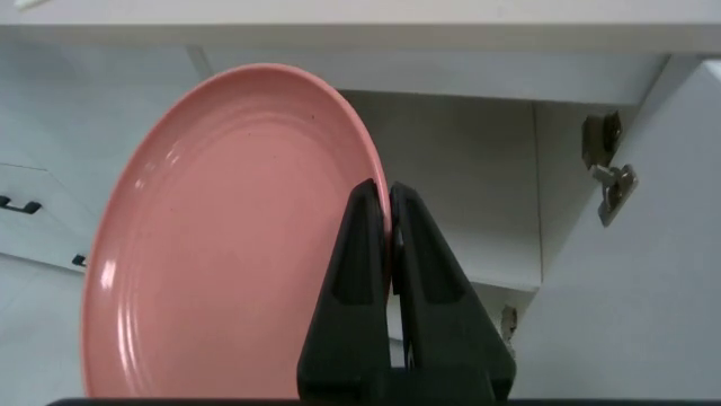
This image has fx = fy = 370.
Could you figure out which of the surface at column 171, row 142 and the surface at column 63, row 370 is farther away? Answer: the surface at column 63, row 370
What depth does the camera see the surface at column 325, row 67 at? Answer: 285mm
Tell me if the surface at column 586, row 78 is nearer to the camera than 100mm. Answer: no
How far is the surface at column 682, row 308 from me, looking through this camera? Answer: 215mm
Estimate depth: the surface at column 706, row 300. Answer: 197mm
